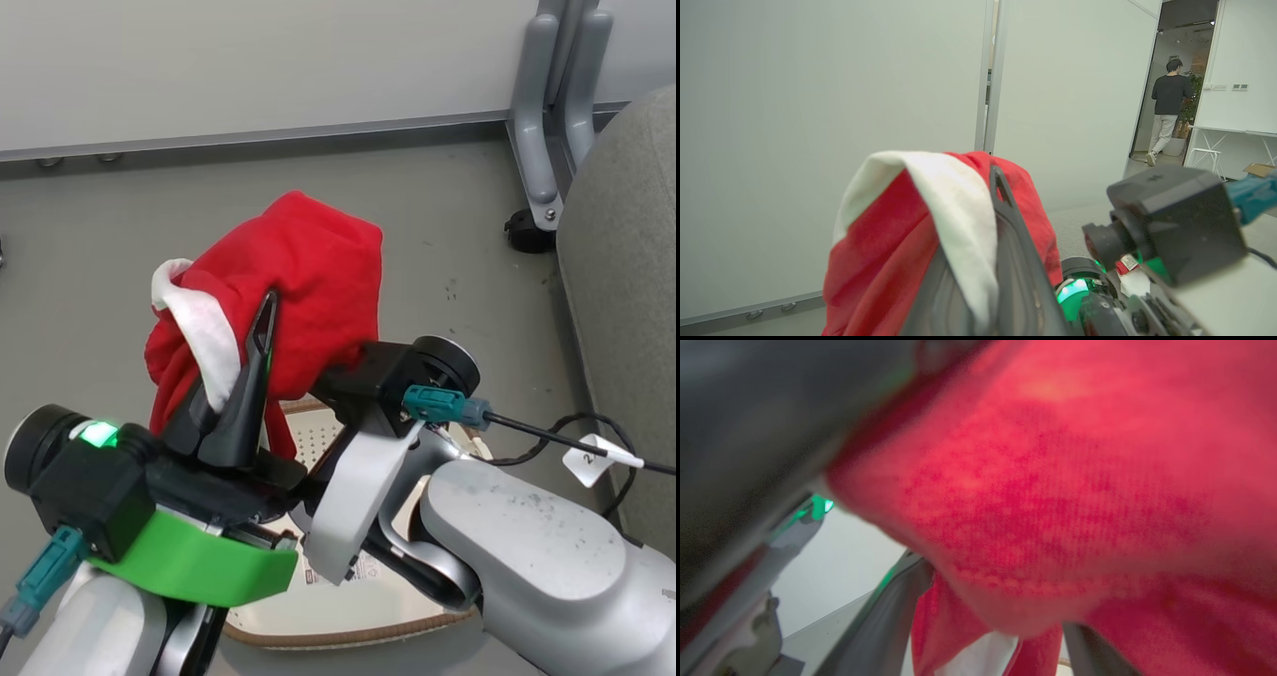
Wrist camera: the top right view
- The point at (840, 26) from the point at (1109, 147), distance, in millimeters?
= 1255
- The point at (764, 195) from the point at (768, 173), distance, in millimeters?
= 61
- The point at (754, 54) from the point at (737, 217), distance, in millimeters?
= 397
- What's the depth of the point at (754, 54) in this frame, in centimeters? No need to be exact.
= 49
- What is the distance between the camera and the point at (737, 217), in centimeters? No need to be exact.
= 54
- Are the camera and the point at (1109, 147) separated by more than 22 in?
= Yes
